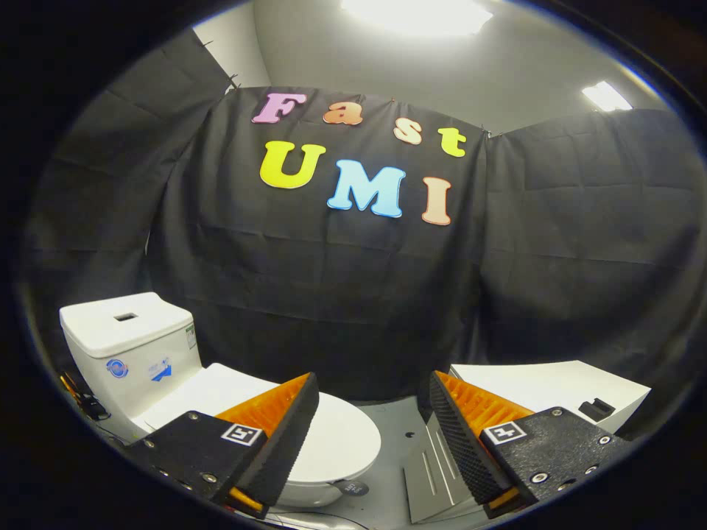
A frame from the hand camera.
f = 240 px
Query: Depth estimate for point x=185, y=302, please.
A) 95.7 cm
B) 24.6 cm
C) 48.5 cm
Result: A
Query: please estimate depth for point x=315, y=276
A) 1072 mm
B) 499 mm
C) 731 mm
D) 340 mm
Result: A
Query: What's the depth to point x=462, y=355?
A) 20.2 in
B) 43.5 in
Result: B
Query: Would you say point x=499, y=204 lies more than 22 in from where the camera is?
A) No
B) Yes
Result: B
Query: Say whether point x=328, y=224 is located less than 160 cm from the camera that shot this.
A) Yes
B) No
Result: A
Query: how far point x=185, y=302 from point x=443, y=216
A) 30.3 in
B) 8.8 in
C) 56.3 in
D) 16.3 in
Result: C
